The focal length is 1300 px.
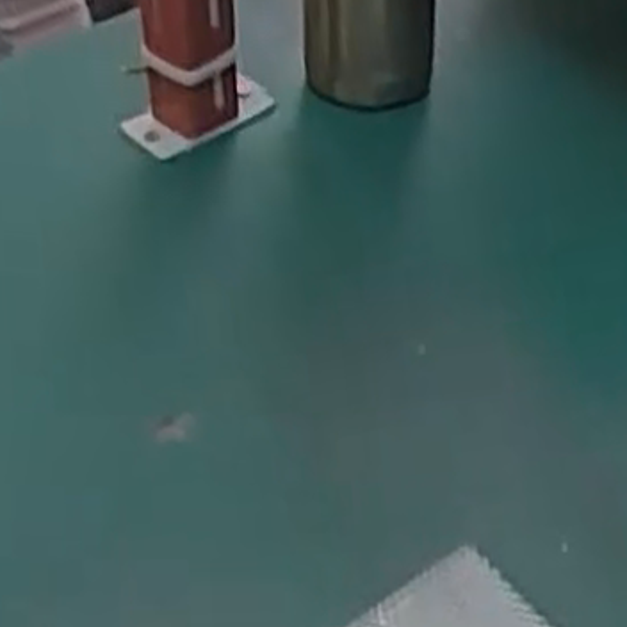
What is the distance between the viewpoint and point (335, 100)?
708 mm

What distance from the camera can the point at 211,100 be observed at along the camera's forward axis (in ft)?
2.243

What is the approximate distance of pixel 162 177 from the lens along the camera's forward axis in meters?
0.697

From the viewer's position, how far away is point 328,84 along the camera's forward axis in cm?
70.4

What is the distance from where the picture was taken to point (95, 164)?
702mm

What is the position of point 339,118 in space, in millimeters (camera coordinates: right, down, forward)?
(14, -107, 708)

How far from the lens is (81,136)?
2.318ft

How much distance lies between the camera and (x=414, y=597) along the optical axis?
485mm

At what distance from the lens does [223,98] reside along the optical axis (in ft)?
2.252

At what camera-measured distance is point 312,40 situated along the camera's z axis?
2.285 ft
